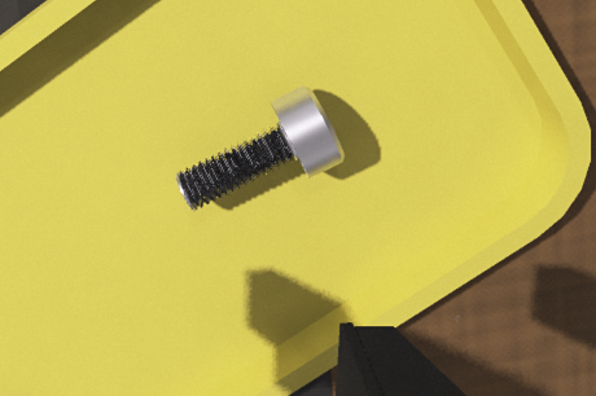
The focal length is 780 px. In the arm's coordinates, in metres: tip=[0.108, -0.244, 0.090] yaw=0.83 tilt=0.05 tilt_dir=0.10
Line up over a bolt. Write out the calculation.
Bolt: at (292, 137)
Where the gripper would land: (125, 155)
Gap right in the picture ≈ 0.042 m
Gap up in the picture ≈ 0.012 m
Picture right, in the arm's axes = (cos(yaw), sin(yaw)) = (cos(0.83), sin(0.83)) = (0.675, 0.738)
Picture up, in the arm's axes = (-sin(yaw), cos(yaw)) = (-0.738, 0.675)
Move = gap right × picture right + gap up × picture up = 0.042 × (0.675, 0.738) + 0.012 × (-0.738, 0.675) = (0.019, 0.039) m
Target = tip + move = (0.108, -0.244) + (0.019, 0.039) = (0.127, -0.205) m
Length of the move = √(0.019² + 0.039²) = 0.043 m
Already lined up (within 0.02 m)? 0.043 ≥ 0.02, so no
